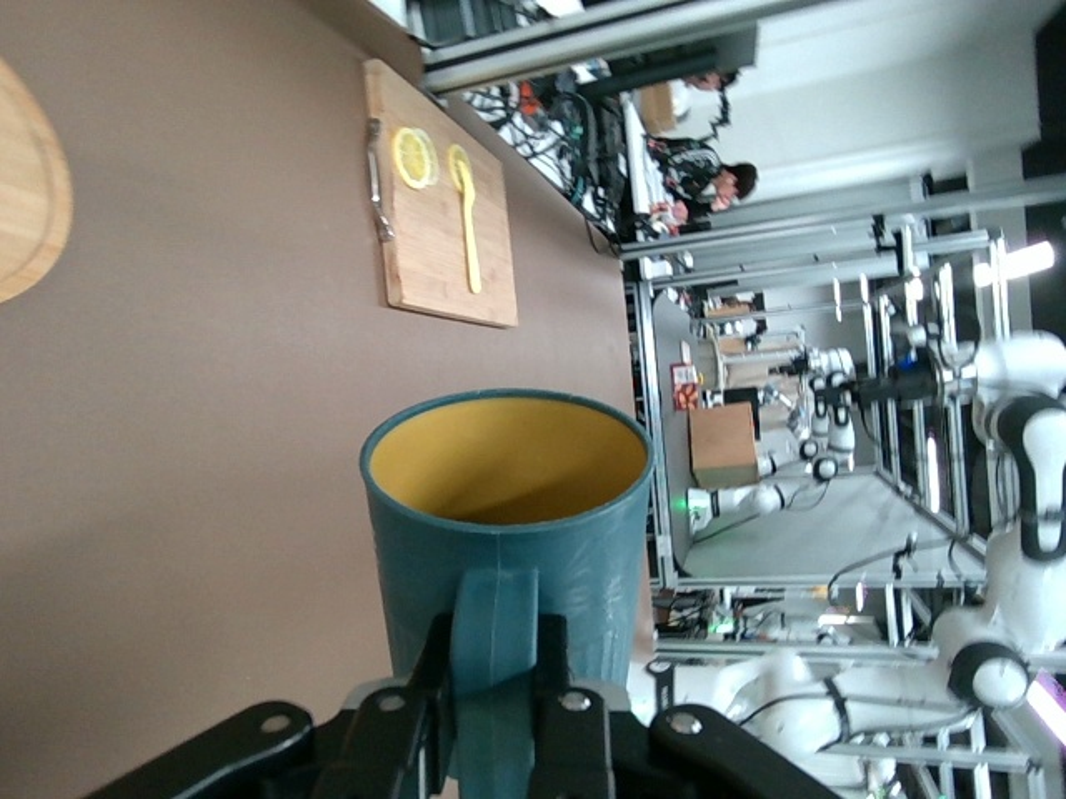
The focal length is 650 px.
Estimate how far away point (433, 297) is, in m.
0.685
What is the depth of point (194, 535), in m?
0.388
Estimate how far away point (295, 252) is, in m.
0.502
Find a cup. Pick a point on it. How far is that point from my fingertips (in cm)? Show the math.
Where the fingertips would meet: pixel (497, 650), depth ≈ 16.4 cm
Cup: pixel (508, 491), depth ≈ 20.7 cm
Ahead = object depth − fingertip depth = 20.7 − 16.4 = 4.3 cm
Right of the fingertips ≈ 0.1 cm
Down from the fingertips ≈ -3.5 cm
Straight-line distance = √(ahead² + right² + down²) = √(4.3² + 0.1² + (-3.5)²) = 5.5 cm
